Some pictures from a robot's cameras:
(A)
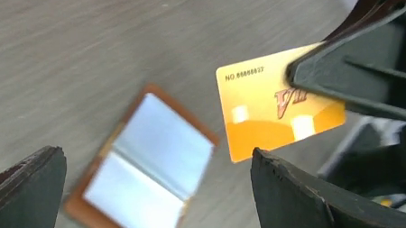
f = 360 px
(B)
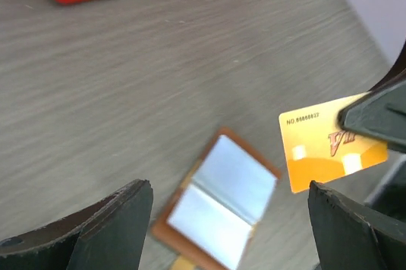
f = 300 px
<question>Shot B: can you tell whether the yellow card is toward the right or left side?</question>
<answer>right</answer>
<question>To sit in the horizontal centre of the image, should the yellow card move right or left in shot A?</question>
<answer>left</answer>
